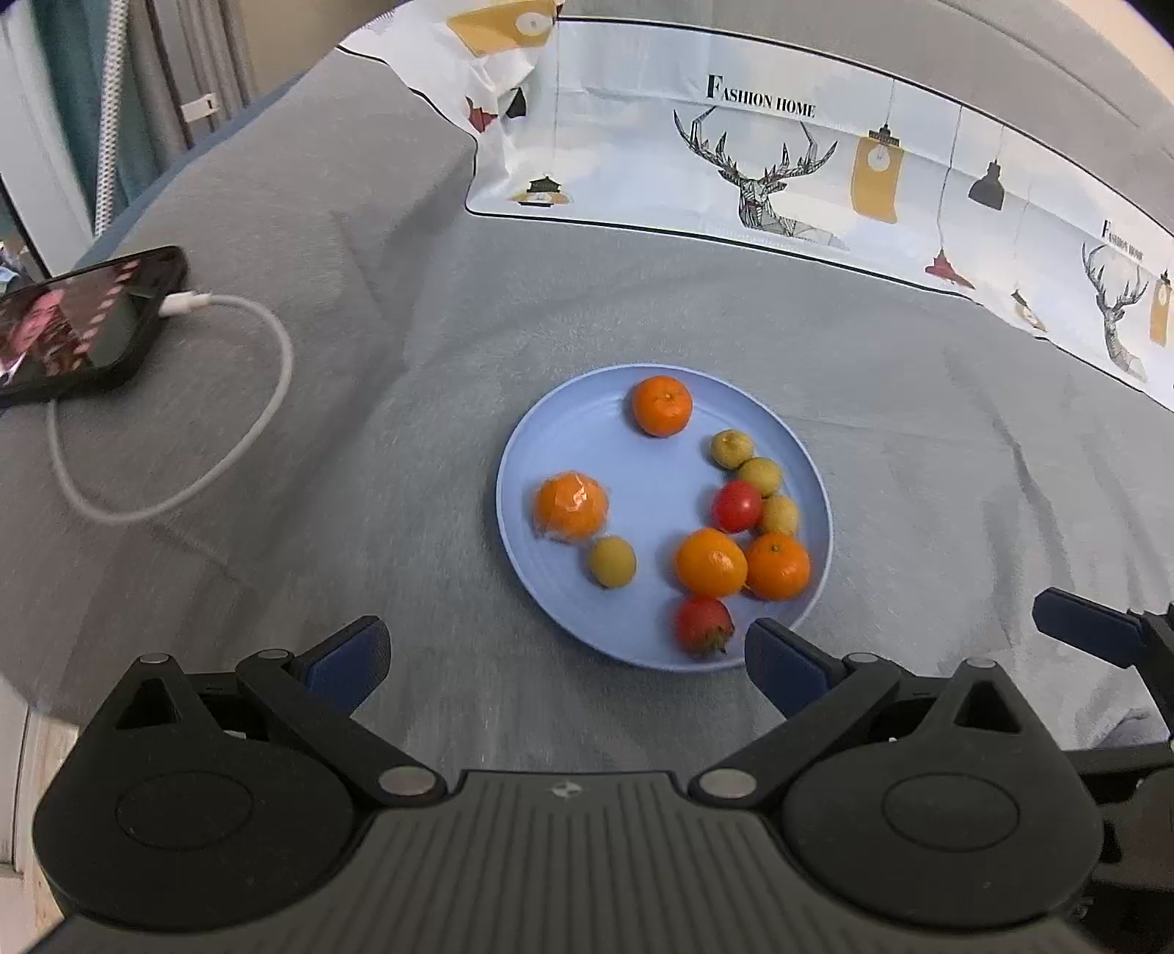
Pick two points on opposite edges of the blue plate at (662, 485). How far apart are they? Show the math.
Actual size ≈ 19.6 cm
Edge pixels: (509, 440), (819, 595)
Size in the image = √((819 − 509)² + (595 − 440)²) = 347 px
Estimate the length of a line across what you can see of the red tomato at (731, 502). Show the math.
Actual size ≈ 2.8 cm
Edge pixels: (719, 490), (754, 525)
Size in the image = √((754 − 719)² + (525 − 490)²) = 49 px
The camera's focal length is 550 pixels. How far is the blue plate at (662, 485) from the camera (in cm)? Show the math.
Distance = focal length × actual size / size in the image = 550 × 19.6 / 347 = 31.1 cm
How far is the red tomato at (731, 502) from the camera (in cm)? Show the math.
Distance = focal length × actual size / size in the image = 550 × 2.8 / 49 = 31.4 cm
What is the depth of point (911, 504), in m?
0.339
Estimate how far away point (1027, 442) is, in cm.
37.4
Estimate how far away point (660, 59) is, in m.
0.443
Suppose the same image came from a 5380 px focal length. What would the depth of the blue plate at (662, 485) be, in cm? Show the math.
Distance = focal length × actual size / size in the image = 5380 × 19.6 / 347 = 303.9 cm
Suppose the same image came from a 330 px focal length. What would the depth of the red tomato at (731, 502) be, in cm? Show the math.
Distance = focal length × actual size / size in the image = 330 × 2.8 / 49 = 18.9 cm
